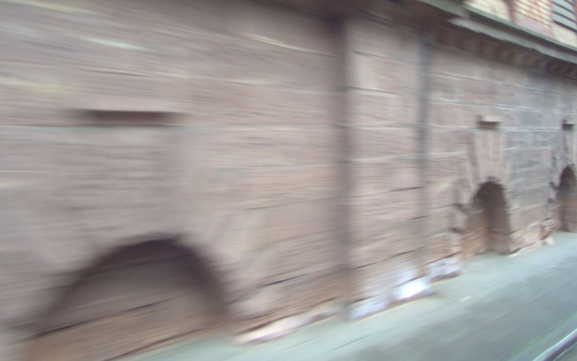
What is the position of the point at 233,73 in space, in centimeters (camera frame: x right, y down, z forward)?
(-39, -72, 302)

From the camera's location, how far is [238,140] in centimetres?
307

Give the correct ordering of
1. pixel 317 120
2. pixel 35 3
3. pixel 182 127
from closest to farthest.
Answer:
pixel 35 3
pixel 182 127
pixel 317 120

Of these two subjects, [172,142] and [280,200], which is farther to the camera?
[280,200]

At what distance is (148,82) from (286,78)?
1130 mm

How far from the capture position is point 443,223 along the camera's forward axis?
508 centimetres

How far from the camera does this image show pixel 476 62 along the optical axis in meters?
5.40

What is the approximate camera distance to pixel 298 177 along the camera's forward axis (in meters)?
3.48

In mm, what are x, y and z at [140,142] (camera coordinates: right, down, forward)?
(-883, -219, 2541)

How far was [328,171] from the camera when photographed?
3739 mm

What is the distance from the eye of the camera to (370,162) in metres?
3.79

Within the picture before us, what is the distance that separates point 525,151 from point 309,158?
4585 millimetres

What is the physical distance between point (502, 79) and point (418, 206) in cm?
280

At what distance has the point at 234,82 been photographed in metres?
3.04

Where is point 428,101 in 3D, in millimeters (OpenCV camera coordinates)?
(1524, -829, 4728)

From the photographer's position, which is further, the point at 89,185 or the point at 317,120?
the point at 317,120

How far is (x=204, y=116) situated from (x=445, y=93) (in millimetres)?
3171

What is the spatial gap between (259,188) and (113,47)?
1.36 meters

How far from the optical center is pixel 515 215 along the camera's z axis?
6.38 meters

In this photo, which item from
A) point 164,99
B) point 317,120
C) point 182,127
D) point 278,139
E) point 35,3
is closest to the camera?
point 35,3

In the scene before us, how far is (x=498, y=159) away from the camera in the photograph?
19.4 ft

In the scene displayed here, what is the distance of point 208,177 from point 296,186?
2.79 ft
